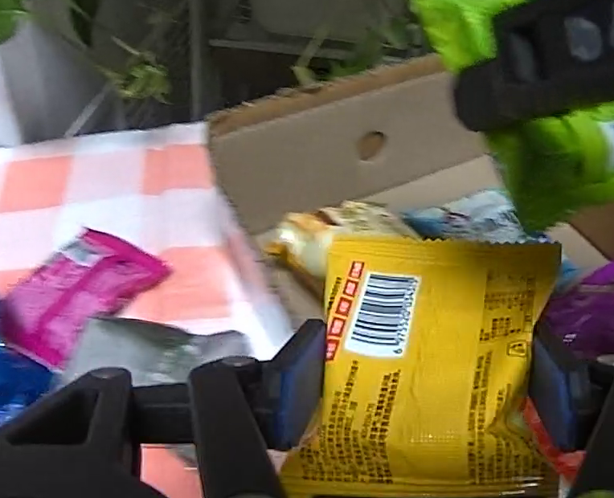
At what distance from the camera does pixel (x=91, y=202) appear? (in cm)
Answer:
Around 37.8 centimetres.
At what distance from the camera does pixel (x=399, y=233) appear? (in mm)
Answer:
Around 289 millimetres.
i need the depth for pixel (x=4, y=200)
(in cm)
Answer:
Around 37.9 centimetres.
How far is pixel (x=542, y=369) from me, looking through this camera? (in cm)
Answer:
Around 12.3 centimetres.
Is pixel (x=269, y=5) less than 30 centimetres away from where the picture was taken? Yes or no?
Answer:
No.
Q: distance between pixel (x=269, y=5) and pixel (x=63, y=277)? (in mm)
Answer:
Around 426 millimetres.
